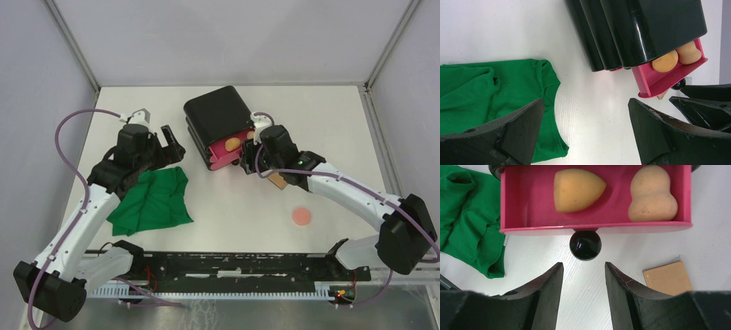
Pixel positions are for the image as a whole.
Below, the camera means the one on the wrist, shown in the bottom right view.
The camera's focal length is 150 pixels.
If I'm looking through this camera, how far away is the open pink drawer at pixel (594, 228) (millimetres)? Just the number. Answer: 130
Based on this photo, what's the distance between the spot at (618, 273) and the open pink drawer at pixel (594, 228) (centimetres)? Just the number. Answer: 4.4
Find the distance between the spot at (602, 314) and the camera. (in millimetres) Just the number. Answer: 287
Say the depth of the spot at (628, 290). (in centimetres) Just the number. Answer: 7.7
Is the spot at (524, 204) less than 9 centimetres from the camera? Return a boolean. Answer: False
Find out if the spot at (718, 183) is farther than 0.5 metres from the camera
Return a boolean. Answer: False
